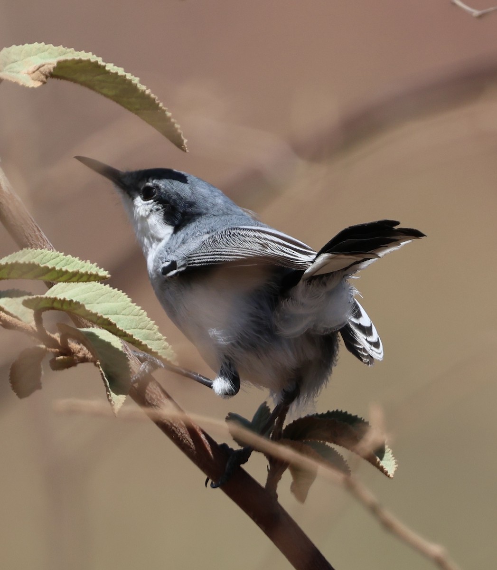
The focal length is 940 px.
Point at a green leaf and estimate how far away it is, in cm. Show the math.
Location: (105, 314)
Edges: (50, 289), (173, 354)
Size in the image = √((173 - 50)² + (354 - 289)²) = 139 px
Actual size ≈ 3.3 cm
Distance from the camera = focal length × actual size / size in the image = 940 × 3.3 / 139 = 22.3 cm
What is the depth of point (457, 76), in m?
0.29
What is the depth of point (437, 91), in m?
0.28
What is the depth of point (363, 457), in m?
0.24
